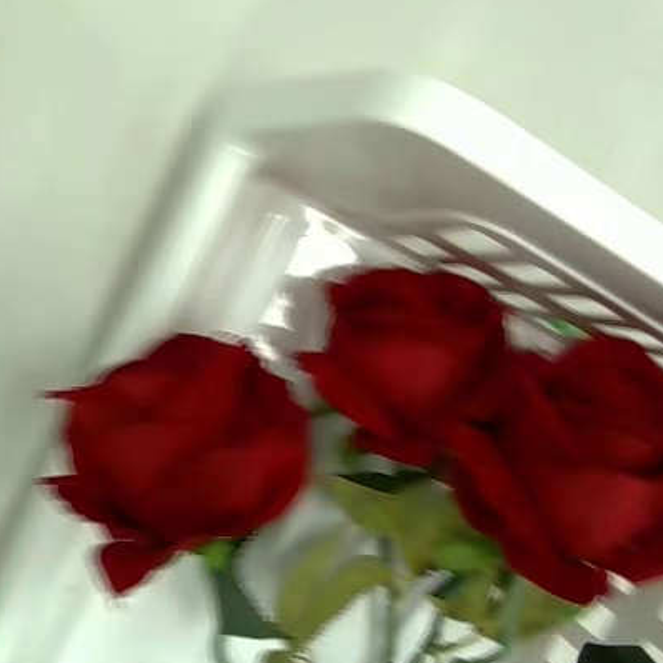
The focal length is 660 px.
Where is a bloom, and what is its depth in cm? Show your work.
Position in the image: (184, 443)
Edges: (69, 505), (289, 395)
Apparent span = sqrt((289 - 69)^2 + (505 - 395)^2) = 246 px
Real span ≈ 7.4 cm
Depth = focal length * real span / apparent span = 660 * 7.4 / 246 = 19.9 cm
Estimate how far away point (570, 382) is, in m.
0.217
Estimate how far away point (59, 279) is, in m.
0.263
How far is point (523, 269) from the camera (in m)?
0.210
